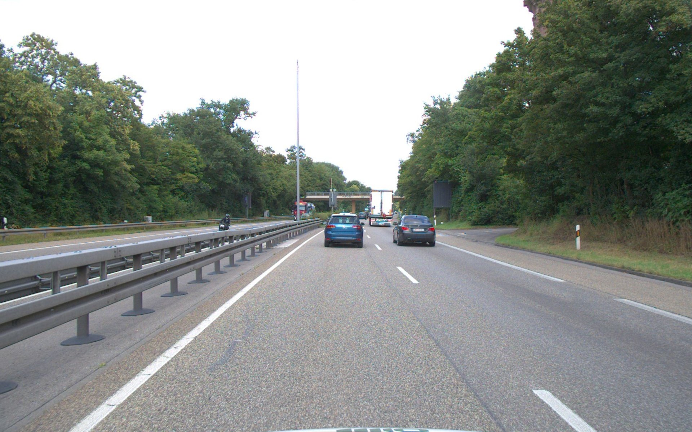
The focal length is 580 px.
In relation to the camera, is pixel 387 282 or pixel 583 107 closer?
pixel 387 282

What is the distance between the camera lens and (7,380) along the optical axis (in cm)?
554

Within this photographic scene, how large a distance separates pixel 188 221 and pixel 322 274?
50075 millimetres

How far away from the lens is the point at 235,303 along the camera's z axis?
978cm

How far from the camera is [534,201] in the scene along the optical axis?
3572cm

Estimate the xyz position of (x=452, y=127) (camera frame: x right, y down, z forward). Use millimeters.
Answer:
(10632, -8575, 61601)

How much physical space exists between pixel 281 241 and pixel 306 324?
21.8 m

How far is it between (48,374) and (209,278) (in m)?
8.47

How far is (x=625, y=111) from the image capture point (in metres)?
21.5

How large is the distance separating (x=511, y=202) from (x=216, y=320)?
146 ft

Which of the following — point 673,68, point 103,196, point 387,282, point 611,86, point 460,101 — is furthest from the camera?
point 460,101

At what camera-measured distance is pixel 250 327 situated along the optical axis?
7.83m

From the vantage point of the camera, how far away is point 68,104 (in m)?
41.3

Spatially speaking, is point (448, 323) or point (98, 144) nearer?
point (448, 323)

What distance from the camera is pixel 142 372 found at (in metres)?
5.63

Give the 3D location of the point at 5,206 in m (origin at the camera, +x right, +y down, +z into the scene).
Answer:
(-20.17, -0.35, 33.90)

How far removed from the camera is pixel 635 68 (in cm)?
2059

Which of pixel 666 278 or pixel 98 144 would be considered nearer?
pixel 666 278

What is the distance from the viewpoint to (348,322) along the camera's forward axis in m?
8.16

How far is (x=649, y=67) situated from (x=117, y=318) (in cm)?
1973

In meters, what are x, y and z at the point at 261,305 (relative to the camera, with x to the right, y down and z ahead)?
(-1.49, 1.46, 9.60)

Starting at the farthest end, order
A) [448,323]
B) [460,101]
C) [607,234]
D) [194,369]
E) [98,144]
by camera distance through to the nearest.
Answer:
[460,101]
[98,144]
[607,234]
[448,323]
[194,369]

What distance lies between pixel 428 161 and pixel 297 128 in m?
27.1
